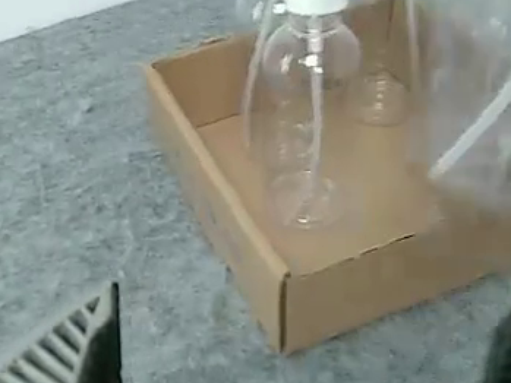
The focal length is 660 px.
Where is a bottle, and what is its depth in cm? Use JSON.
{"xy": [312, 57], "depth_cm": 26.4}
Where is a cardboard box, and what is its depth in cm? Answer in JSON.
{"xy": [312, 287], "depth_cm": 24.6}
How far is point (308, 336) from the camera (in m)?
0.269
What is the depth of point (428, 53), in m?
0.358
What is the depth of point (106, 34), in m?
0.481
